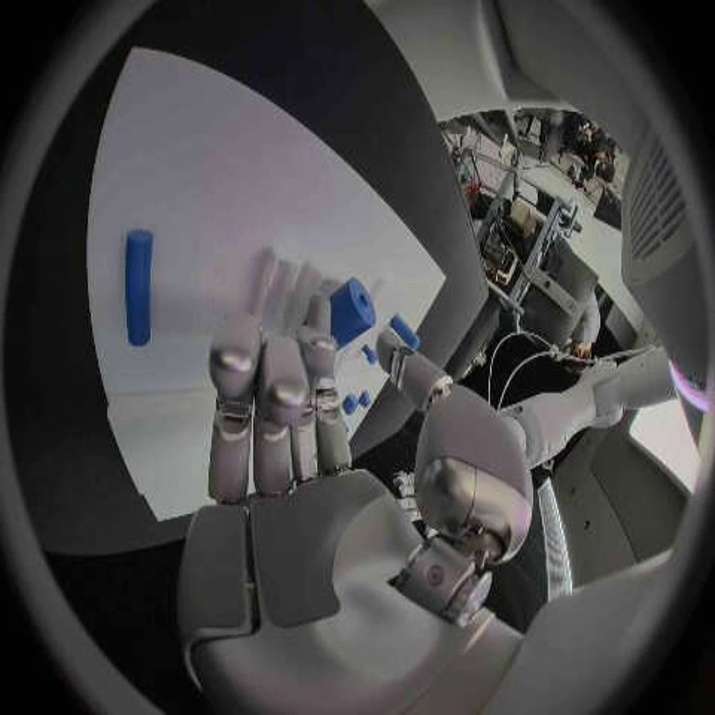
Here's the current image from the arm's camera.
Of the two, the surface at (x=505, y=215) and the surface at (x=492, y=323), the one nearest the camera is the surface at (x=505, y=215).
The range from the camera to the surface at (x=398, y=137) is 11.9 centimeters.
From where the picture was taken, the surface at (x=291, y=164) is about 9.3 centimeters away.
Of the surface at (x=419, y=242) and the surface at (x=402, y=315), the more remote from the camera is the surface at (x=402, y=315).
From the viewpoint of this photo, the surface at (x=513, y=268) is 147.1 centimeters away.
The actual distance between the surface at (x=419, y=242) and the surface at (x=513, y=268) is close to 200.9 centimeters.
From the surface at (x=492, y=323) to the surface at (x=398, y=137) it is 160.2 centimeters.
